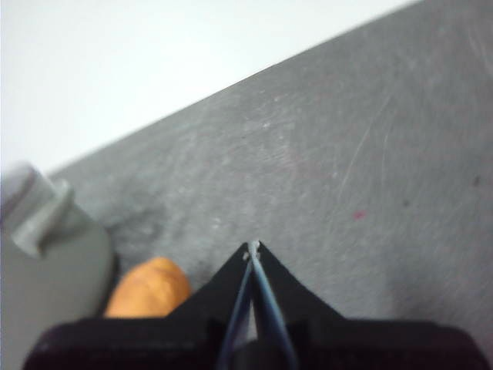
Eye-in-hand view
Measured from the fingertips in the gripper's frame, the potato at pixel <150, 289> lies 3.0 inches to the left, 3.8 inches down and 4.0 inches forward.
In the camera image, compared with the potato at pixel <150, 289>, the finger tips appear higher.
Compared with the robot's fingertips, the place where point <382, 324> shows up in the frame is lower.
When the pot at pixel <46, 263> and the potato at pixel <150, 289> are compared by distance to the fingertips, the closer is the potato.
